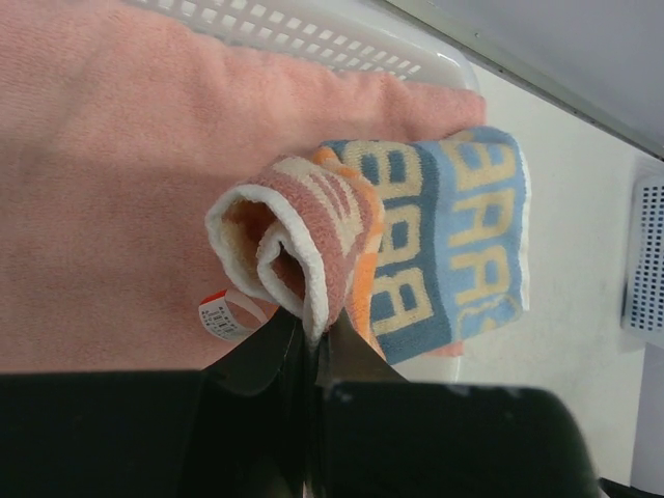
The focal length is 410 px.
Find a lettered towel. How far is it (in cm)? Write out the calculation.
Pixel: (436, 239)
Edges: (425, 142), (469, 337)
Apparent size = sqrt((469 - 425)^2 + (337 - 142)^2) = 200 px
Actual size ≈ 12.5 cm
Distance = focal length * actual size / apparent size = 410 * 12.5 / 200 = 25.6 cm
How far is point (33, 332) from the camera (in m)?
0.171
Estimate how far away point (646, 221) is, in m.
0.703
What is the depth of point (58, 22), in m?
0.152
